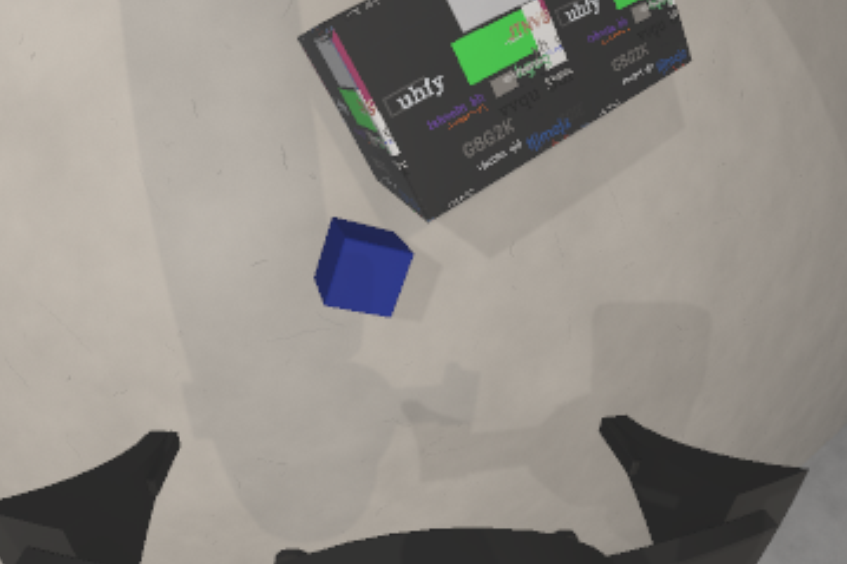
Under 20 centimetres from my fingertips to the box at 501,53? (yes/no)
yes
distance from camera to the cube at 362,267? Report lengths in centimetres. Round it. Write numbers in words.
twenty-one centimetres
Is the point at 197,517 left or right of the gripper, and by how much? Report lengths in centimetres. Round it. Write numbers in words.
left by twelve centimetres
In this image, is the point at 331,185 less than 6 centimetres from the tips of the fingers? (yes/no)
no
